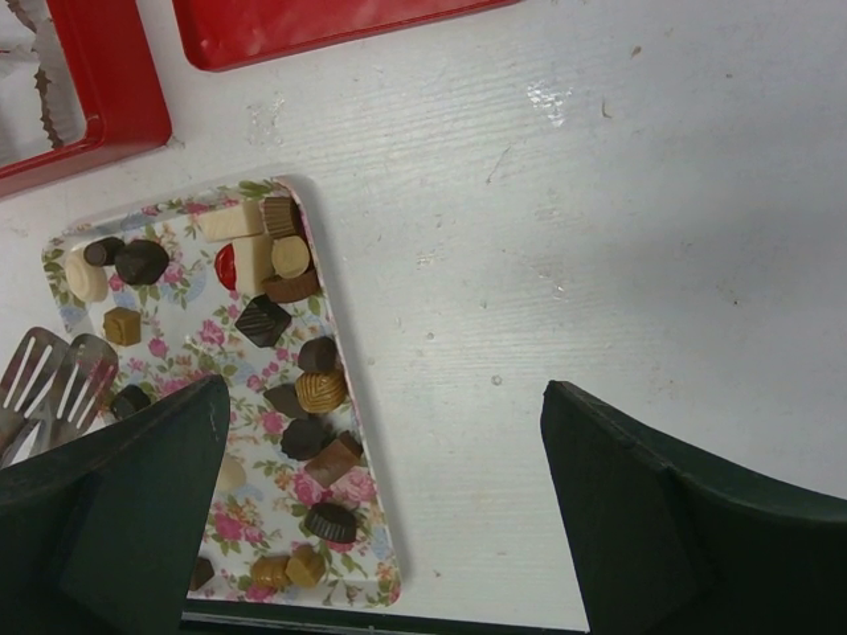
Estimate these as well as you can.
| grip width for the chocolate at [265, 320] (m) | 0.027 |
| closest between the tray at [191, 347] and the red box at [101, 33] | red box |
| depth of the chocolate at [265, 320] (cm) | 35.6 |
